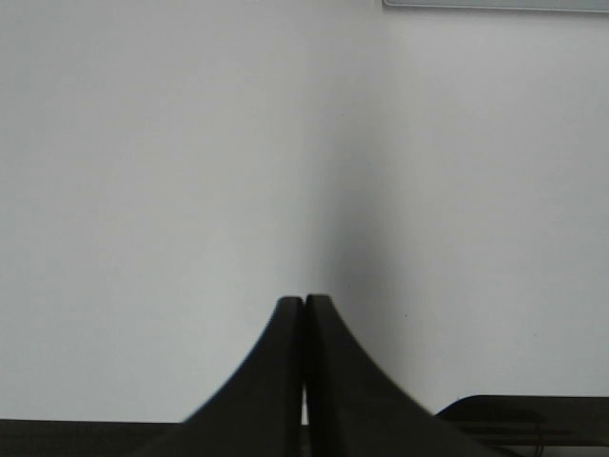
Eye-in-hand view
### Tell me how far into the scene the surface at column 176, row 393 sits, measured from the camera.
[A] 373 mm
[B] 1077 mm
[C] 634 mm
A

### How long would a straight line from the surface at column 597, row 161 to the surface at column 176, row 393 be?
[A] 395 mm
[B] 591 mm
A

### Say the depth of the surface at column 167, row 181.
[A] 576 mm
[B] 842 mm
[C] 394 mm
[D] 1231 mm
C

